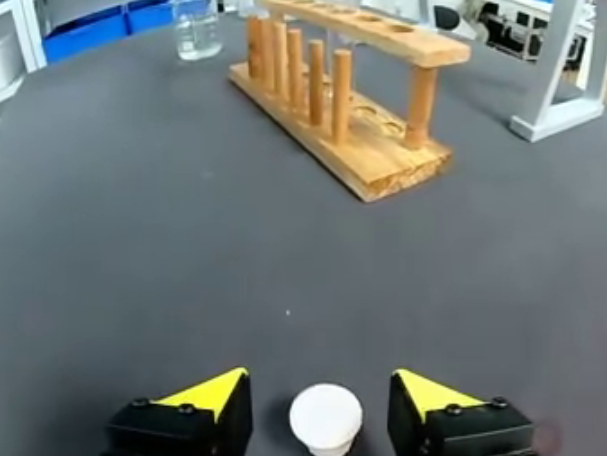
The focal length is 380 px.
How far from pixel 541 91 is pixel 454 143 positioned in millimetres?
91

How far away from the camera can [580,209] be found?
0.20 meters

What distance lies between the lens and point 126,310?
0.17m

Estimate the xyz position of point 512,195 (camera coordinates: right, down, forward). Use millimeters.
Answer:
(132, -21, 215)

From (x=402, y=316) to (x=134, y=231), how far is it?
15.4cm

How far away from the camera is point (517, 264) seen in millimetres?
174

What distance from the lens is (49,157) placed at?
287 mm

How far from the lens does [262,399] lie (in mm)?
133

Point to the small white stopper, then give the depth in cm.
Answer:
(325, 420), 10.1 cm

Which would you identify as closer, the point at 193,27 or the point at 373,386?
the point at 373,386

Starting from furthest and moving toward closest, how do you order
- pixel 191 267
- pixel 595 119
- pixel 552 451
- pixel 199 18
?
pixel 199 18
pixel 595 119
pixel 191 267
pixel 552 451

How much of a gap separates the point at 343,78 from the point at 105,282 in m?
0.17

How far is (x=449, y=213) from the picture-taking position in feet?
0.67

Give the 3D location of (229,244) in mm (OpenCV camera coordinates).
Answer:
(-38, 8, 195)

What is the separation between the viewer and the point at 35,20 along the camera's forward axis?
4.039 feet

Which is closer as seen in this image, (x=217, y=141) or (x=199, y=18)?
(x=217, y=141)

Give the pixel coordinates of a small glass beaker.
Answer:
(195, 26)

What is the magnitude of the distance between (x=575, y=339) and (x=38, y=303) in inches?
10.74

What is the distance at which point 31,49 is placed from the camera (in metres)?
1.30
